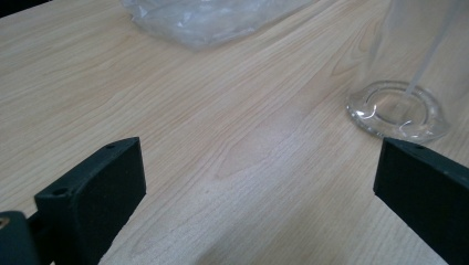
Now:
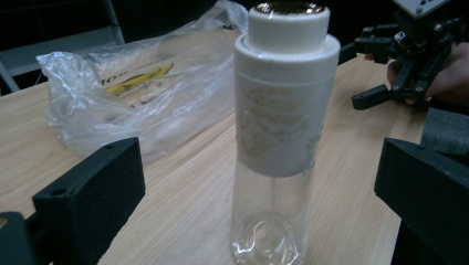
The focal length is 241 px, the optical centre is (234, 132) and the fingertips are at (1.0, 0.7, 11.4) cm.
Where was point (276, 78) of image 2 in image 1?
out of view
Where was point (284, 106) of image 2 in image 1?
out of view
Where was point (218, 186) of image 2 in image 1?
[320, 61]
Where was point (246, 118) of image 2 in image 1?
out of view
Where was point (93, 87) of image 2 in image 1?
out of view
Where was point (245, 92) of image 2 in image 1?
out of view
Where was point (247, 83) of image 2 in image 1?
out of view
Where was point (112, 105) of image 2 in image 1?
out of view
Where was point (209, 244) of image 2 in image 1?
[321, 112]
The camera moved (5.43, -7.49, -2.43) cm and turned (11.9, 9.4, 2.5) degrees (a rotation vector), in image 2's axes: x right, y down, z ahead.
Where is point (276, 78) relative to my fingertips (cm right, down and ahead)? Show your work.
In image 1: out of view, so can't triangulate
Depth by eye ≈ 9.0 cm
Right of the camera = (x − centre x) × depth / focal length = (276 − 234) × 9.0 / 241 = 1.6 cm
Down from the camera = (y − centre y) × depth / focal length = (78 − 132) × 9.0 / 241 = -2.0 cm
From the fingertips = (right, down, depth) − fingertips = (1.6, -2.0, 9.0) − (1.0, 0.7, 11.4) = (0.6, -2.7, -2.4) cm
Between the fingers? no
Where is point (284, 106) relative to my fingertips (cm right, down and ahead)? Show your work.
In image 1: out of view, so can't triangulate
Depth by eye ≈ 9.6 cm
Right of the camera = (x − centre x) × depth / focal length = (284 − 234) × 9.6 / 241 = 2.0 cm
Down from the camera = (y − centre y) × depth / focal length = (106 − 132) × 9.6 / 241 = -1.0 cm
From the fingertips = (right, down, depth) − fingertips = (2.0, -1.0, 9.6) − (1.0, 0.7, 11.4) = (1.0, -1.7, -1.8) cm
Between the fingers? no
